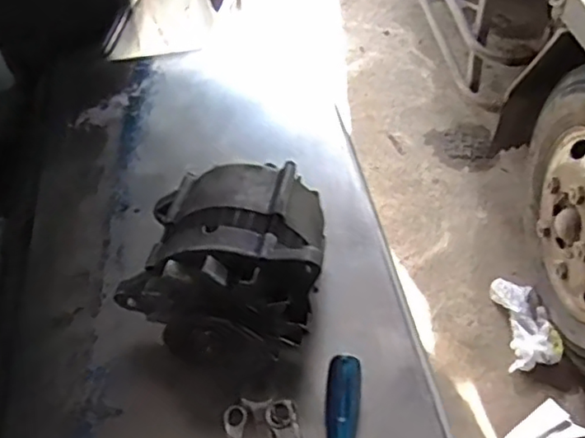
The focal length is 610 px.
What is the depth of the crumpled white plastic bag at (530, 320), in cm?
156.4
